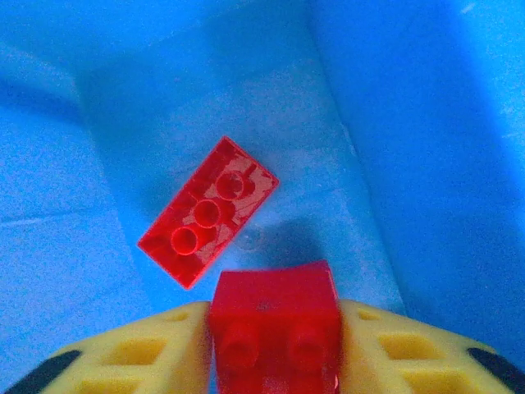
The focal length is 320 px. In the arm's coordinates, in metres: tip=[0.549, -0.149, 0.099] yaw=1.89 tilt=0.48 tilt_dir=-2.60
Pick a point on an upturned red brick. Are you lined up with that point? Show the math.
Upturned red brick: at (209, 213)
Going straight down, the gripper lands at: (271, 318)
Error right in the picture ≈ -0.031 m
Error up in the picture ≈ 0.029 m
Picture right, in the arm's axes = (cos(yaw), sin(yaw)) = (cos(1.89), sin(1.89)) = (-0.314, 0.949)
Picture up, in the arm's axes = (-sin(yaw), cos(yaw)) = (-0.949, -0.314)
Move = error right * picture right + error up * picture up = -0.031 * (-0.314, 0.949) + 0.029 * (-0.949, -0.314) = (-0.018, -0.039) m
New position = tip + move = (0.549, -0.149) + (-0.018, -0.039) = (0.531, -0.188) m
Length of the move = sqrt((-0.018)^2 + (-0.039)^2) = 0.043 m
Lined up (within 0.02 m)? 0.043 >= 0.02, so no
